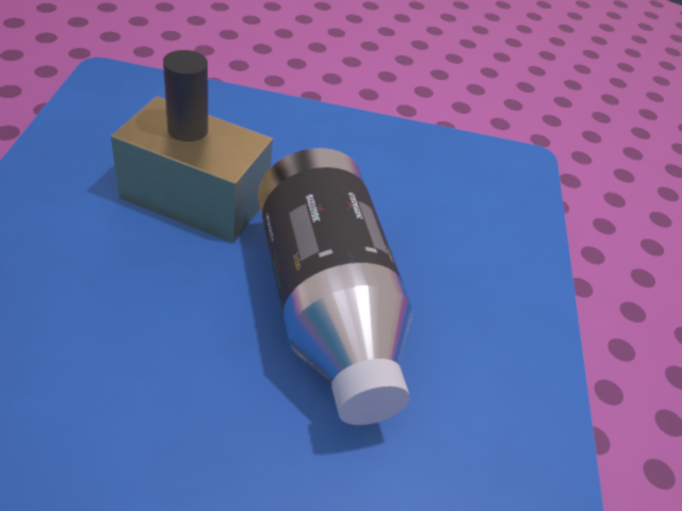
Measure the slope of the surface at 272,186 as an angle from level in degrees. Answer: 58°
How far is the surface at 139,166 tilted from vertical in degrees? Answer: 0°
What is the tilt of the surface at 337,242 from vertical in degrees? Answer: 81°
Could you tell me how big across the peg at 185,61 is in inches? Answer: 0.8 in
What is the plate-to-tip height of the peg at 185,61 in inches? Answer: 1.6 in
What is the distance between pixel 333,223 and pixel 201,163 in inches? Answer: 3.2 in
